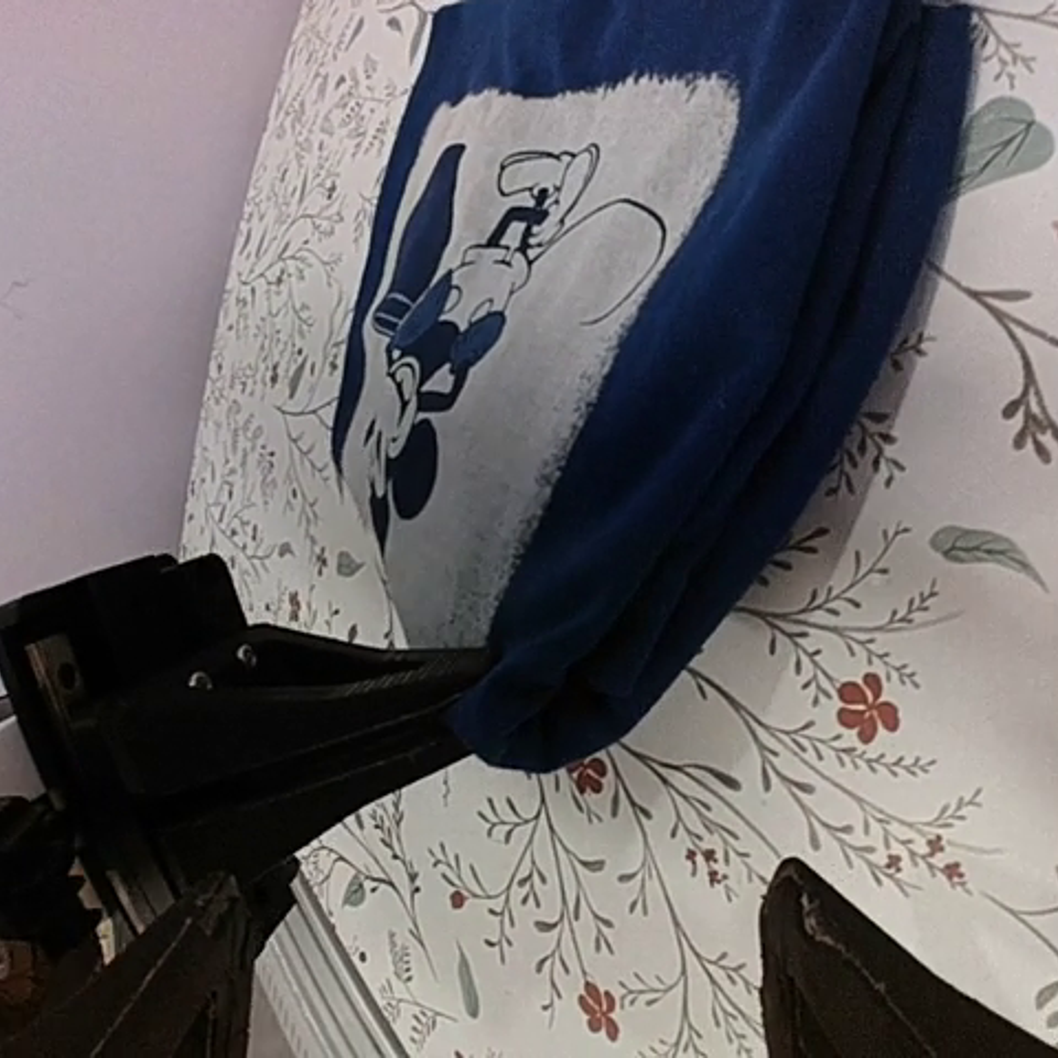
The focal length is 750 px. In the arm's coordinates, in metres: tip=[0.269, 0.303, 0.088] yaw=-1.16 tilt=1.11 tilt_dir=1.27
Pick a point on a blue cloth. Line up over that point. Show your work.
Blue cloth: pixel (653, 225)
Spot straight below the gripper: (831, 810)
Gap right in the image ≈ -0.023 m
Gap up in the image ≈ 0.137 m
Image right, in the arm's axes = (cos(yaw), sin(yaw)) = (cos(-1.16), sin(-1.16)) = (0.399, -0.917)
Image up, in the arm's axes = (-sin(yaw), cos(yaw)) = (0.917, 0.399)
Move = gap right × image right + gap up × image up = -0.023 × (0.399, -0.917) + 0.137 × (0.917, 0.399) = (0.116, 0.076) m
Target = tip + move = (0.269, 0.303) + (0.116, 0.076) = (0.385, 0.379) m
Distance to move = √(0.116² + 0.076²) = 0.139 m
Lined up before moving (within 0.02 m)? 0.139 ≥ 0.02, so no
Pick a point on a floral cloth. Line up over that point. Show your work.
Floral cloth: pixel (937, 710)
Spot straight below the gripper: (831, 810)
Gap right in the image ≈ 0.025 m
Gap up in the image ≈ 0.021 m
Image right, in the arm's axes = (cos(yaw), sin(yaw)) = (cos(-1.16), sin(-1.16)) = (0.399, -0.917)
Image up, in the arm's axes = (-sin(yaw), cos(yaw)) = (0.917, 0.399)
Move = gap right × image right + gap up × image up = 0.025 × (0.399, -0.917) + 0.021 × (0.917, 0.399) = (0.029, -0.015) m
Target = tip + move = (0.269, 0.303) + (0.029, -0.015) = (0.298, 0.288) m
Distance to move = √(0.029² + (-0.015)²) = 0.033 m
Lined up before moving (within 0.02 m)? 0.033 ≥ 0.02, so no
